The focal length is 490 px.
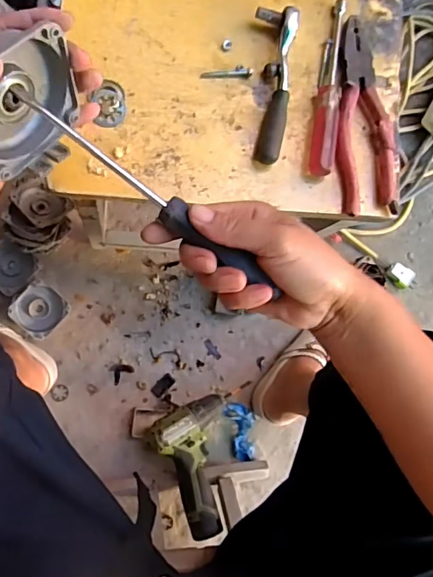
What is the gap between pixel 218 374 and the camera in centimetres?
88.8

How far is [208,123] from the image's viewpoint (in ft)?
1.489

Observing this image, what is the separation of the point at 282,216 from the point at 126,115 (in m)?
0.199

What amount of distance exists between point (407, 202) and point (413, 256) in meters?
0.106

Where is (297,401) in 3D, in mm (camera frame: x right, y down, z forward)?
(126, 176, 787)

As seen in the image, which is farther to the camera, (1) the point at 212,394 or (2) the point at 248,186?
(1) the point at 212,394

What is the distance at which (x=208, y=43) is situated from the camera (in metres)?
0.457

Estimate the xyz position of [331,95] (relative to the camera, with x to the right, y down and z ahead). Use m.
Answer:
(0.109, -0.184, 0.464)

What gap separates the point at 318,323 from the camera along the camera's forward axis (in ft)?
1.140

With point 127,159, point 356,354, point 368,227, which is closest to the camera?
point 356,354

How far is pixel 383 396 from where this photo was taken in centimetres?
36.1

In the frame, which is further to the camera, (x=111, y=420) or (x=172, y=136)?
(x=111, y=420)

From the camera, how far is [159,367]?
0.870 m

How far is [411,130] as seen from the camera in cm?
97.7

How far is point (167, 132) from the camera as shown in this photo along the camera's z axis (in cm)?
44.4

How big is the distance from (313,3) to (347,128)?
0.136 metres

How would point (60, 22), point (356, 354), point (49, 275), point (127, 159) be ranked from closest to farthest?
point (60, 22)
point (356, 354)
point (127, 159)
point (49, 275)

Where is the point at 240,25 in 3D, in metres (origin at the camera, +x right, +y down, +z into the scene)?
(0.023, -0.255, 0.465)

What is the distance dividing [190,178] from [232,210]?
0.124 meters

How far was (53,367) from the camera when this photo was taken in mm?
825

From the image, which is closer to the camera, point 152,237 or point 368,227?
point 152,237

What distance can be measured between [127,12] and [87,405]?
63.0cm

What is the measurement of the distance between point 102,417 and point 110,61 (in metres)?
0.604
